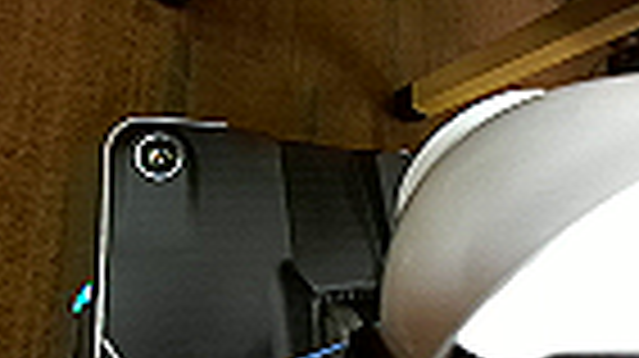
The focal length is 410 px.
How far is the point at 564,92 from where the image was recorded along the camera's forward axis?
4.77 inches

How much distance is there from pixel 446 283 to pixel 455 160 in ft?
0.131

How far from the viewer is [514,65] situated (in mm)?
903

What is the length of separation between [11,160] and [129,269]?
0.362 metres

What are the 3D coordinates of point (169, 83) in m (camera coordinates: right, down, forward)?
(-0.292, -0.186, 0.803)

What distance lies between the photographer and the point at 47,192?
2.152 ft

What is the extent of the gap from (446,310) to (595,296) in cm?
5.1

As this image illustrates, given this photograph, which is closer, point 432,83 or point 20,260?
point 20,260

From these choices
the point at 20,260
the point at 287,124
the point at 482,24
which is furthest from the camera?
the point at 482,24

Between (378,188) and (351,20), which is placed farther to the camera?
(351,20)

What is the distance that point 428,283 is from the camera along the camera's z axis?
107 millimetres

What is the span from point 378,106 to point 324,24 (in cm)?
26.4

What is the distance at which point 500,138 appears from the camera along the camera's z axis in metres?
0.116

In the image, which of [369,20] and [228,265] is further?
[369,20]

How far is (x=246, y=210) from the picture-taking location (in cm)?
53.1

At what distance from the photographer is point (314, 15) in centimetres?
106.9

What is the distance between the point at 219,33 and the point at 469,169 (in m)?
0.877

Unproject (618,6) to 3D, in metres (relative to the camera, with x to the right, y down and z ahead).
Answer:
(0.543, -0.313, 0.730)

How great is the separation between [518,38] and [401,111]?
0.364m

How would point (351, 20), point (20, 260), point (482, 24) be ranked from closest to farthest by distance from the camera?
point (20, 260), point (351, 20), point (482, 24)

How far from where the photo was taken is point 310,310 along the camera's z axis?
49.0cm

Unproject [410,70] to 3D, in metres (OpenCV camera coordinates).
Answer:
(0.278, -0.334, 1.249)

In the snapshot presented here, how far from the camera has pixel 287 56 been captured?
991 mm
